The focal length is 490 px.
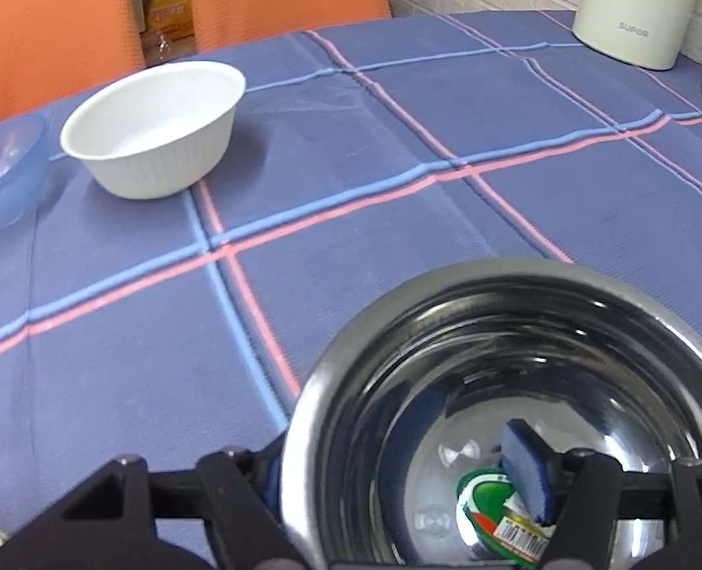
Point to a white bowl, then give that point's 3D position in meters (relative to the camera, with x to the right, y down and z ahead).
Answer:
[158,129], at (-0.133, -0.104, 0.303)

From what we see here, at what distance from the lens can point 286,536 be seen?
7.0cm

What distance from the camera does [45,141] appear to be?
0.262m

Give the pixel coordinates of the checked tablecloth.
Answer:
[411, 189]

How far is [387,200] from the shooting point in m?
0.262

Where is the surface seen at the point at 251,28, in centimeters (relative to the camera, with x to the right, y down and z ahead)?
(-19.1, -45.5, 78.1)

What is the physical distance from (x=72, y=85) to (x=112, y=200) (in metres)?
0.594

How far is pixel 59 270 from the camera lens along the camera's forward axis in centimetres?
23.5

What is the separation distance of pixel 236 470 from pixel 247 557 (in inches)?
1.20

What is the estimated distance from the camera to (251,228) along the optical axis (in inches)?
9.85

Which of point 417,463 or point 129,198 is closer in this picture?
point 417,463

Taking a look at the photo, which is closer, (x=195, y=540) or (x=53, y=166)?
(x=195, y=540)

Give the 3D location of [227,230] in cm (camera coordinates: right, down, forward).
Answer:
(-6.5, -2.8, 24.9)

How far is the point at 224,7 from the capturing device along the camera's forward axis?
2.431 ft

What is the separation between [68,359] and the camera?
19.7cm

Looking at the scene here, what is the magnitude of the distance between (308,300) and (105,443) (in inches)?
4.23

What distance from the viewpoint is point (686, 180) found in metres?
0.283

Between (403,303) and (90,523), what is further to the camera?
(403,303)

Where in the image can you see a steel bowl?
(527,399)

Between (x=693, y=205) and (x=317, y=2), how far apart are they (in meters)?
0.775
